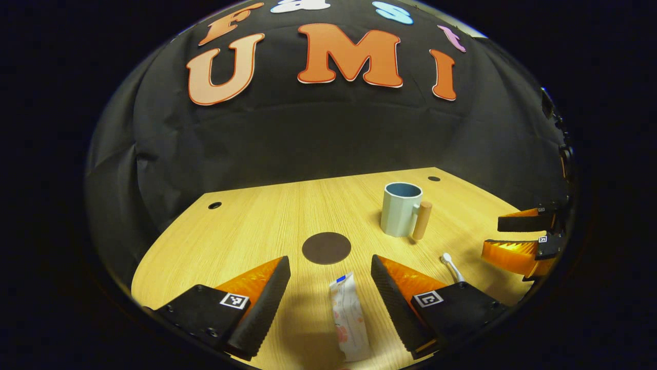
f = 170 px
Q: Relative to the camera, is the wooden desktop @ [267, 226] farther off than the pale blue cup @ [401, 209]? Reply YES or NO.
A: YES
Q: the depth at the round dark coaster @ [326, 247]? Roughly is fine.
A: The round dark coaster @ [326, 247] sits about 280 mm away.
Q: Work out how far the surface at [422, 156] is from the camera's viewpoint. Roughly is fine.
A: It's about 603 mm away.
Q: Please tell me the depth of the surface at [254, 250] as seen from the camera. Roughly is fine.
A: Roughly 278 mm from the viewpoint.
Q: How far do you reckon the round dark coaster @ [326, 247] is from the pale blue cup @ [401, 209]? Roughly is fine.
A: Around 153 mm.
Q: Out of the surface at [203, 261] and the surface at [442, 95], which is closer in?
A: The surface at [203, 261], by the look of it.
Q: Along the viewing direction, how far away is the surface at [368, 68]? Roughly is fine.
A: Roughly 360 mm.
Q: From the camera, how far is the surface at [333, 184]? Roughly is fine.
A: 540 mm, roughly.
